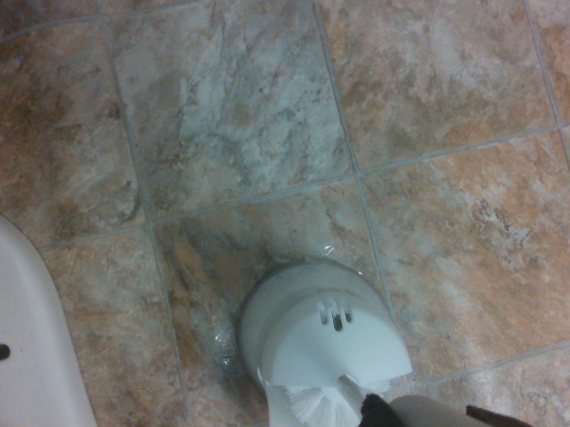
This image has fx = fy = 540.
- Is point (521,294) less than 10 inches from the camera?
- no
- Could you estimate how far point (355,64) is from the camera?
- approximately 20.3 inches
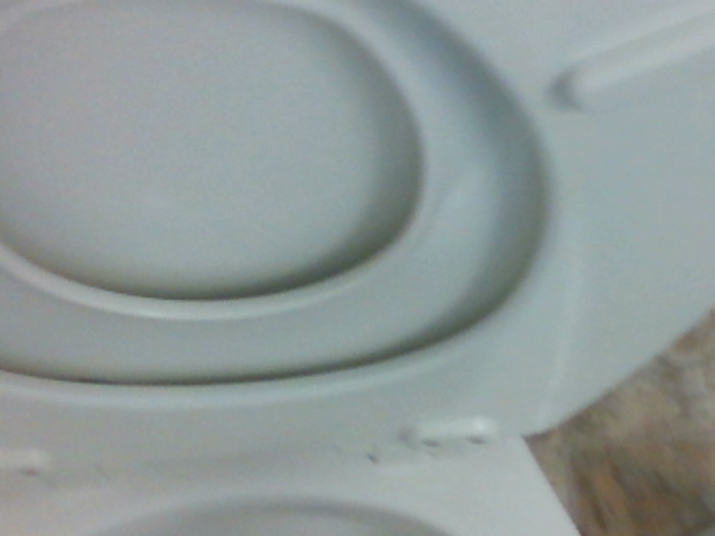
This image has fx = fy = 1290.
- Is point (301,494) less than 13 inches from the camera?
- no
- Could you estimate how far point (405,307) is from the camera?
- approximately 18.4 inches
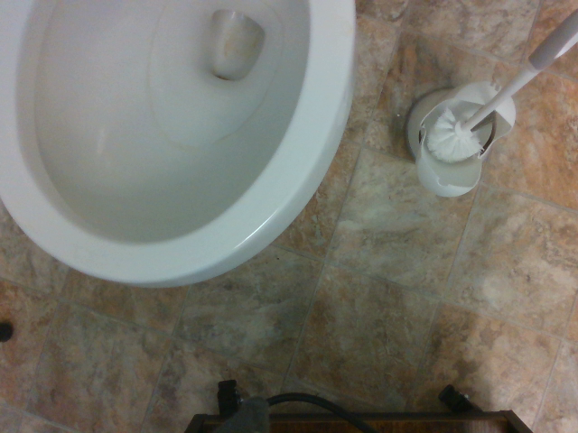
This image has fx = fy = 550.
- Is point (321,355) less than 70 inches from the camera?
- yes
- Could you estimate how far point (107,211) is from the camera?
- approximately 23.6 inches
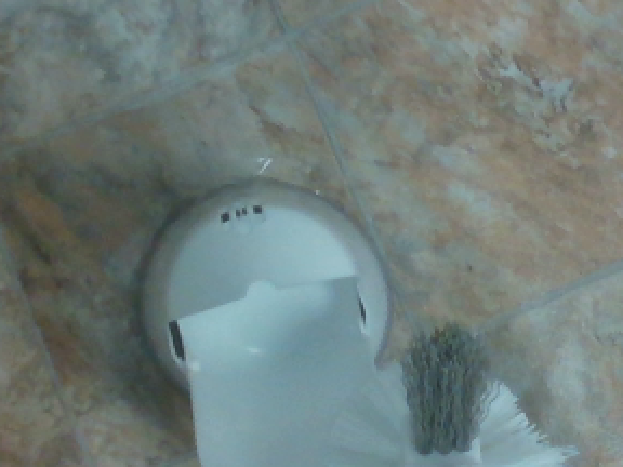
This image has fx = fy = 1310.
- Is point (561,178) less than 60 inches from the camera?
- yes
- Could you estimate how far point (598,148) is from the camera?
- approximately 29.9 inches
